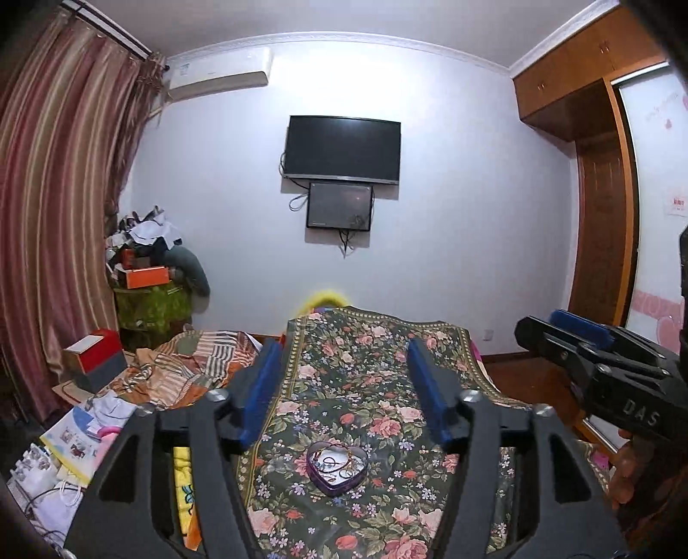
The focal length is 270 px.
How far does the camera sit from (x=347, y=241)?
1693 millimetres

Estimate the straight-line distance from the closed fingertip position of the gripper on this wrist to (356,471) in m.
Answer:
0.339

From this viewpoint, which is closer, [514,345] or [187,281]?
[187,281]

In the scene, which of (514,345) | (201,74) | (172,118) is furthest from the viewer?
(514,345)

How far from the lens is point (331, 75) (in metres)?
1.482

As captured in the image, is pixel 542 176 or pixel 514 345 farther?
pixel 514 345

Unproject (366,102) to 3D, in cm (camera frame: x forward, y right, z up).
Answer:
(152.6, 14.6, 120.1)

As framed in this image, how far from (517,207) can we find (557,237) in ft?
1.761

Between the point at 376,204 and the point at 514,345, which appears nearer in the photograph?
the point at 376,204

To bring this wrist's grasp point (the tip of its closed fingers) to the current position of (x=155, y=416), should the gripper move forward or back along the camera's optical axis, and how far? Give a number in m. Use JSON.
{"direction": "back", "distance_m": 0.066}

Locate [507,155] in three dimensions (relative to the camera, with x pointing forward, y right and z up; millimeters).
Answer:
(1600, 1247, 937)

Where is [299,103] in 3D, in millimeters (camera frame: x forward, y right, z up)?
(1516, -314, 1194)

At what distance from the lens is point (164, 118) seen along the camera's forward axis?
1.475 meters

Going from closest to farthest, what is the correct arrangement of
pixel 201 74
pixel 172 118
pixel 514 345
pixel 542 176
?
1. pixel 201 74
2. pixel 172 118
3. pixel 542 176
4. pixel 514 345

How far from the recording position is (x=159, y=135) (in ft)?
4.905

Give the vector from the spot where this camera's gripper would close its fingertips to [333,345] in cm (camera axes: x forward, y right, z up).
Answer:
(74.7, -4.1, -19.8)

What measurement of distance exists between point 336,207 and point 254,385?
5.121ft

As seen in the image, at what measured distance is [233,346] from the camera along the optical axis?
109.1cm

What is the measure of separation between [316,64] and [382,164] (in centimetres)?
96.2

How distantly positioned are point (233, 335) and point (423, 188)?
1.437 meters

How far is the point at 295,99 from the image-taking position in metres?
1.510

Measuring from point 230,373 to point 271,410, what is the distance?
0.557m

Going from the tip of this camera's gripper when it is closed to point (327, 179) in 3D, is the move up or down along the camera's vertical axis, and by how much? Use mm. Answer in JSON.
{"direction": "up", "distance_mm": 640}

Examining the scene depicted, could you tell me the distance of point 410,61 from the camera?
1460 millimetres

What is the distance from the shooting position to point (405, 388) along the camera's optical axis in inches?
25.24

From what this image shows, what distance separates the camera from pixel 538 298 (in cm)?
181.1

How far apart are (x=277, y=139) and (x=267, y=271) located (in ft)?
2.934
